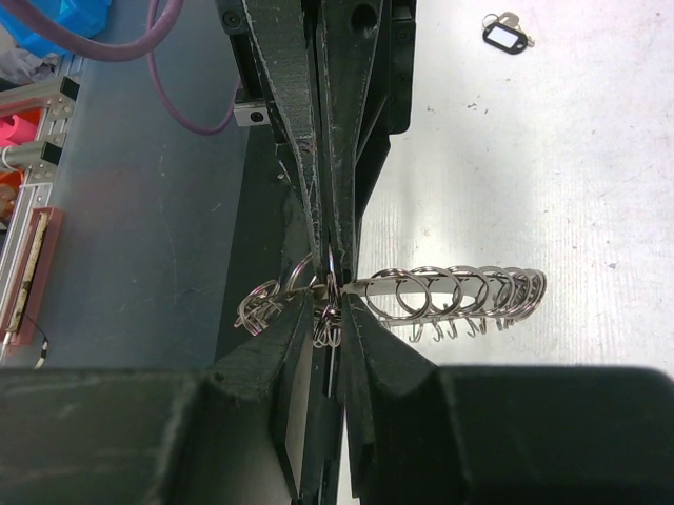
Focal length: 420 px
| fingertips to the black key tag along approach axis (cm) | 36.3 |
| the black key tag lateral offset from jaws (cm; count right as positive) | 17.4 |
